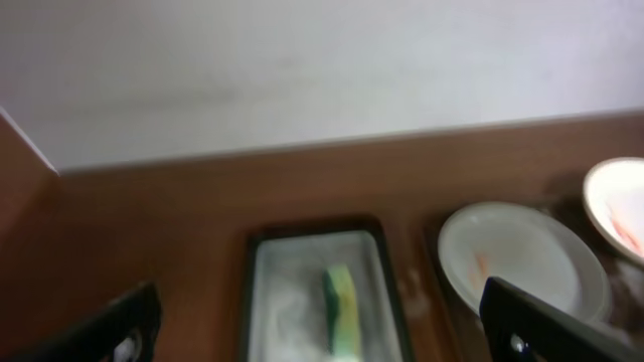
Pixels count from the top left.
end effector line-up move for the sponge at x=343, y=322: 22 millimeters right; 213 millimeters down.
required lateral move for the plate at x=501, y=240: Right.
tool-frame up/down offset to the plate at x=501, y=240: 200 millimeters down.
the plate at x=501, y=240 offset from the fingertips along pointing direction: 300 millimeters.
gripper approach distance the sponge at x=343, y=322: 173 millimeters.
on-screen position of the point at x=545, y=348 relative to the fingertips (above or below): Below.
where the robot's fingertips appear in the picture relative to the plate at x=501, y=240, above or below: Below.
